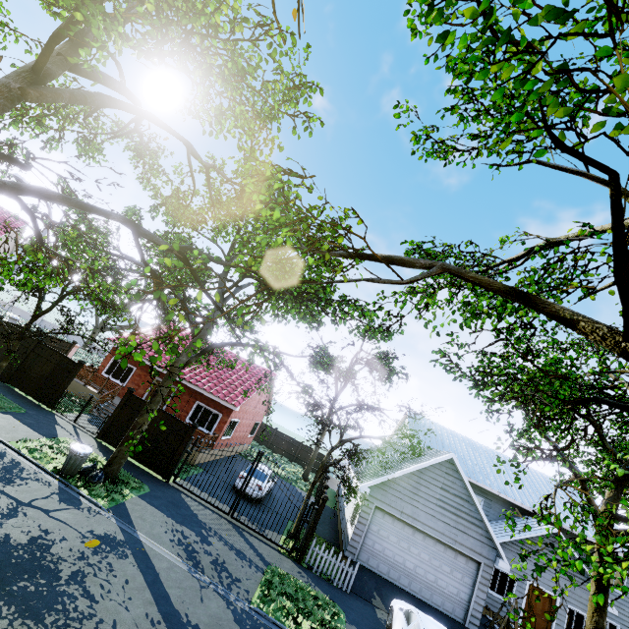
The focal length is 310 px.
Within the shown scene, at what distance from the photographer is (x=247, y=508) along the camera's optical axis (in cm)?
1538

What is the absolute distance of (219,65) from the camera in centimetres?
593

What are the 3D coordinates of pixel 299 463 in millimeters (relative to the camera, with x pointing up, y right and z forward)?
(-16541, -1692, 34938)

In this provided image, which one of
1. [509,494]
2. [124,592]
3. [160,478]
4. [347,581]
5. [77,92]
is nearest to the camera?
[77,92]

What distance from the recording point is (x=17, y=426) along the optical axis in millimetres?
12352

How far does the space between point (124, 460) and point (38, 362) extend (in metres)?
8.67

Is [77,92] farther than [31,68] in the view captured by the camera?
Yes

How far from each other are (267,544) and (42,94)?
51.6ft

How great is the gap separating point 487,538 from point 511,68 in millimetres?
17811

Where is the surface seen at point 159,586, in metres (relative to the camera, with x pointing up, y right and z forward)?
(-6.93, -3.95, 8.02)

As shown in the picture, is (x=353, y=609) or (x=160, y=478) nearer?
(x=353, y=609)

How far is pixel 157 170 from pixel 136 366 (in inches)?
523

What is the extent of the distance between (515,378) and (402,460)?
10952mm

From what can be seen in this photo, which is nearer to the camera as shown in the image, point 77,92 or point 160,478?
point 77,92

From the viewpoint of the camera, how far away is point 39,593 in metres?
6.26

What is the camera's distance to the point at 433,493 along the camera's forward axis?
14.9 m

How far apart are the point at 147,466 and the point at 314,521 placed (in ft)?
25.7

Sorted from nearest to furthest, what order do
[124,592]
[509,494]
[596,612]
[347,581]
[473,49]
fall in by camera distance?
[473,49]
[124,592]
[596,612]
[347,581]
[509,494]

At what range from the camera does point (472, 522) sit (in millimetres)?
14438

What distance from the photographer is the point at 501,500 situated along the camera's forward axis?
846 inches

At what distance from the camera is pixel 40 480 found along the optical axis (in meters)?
9.88

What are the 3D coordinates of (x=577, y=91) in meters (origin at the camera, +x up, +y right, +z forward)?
(4.34, 5.12, 6.13)

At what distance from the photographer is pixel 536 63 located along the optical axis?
254cm
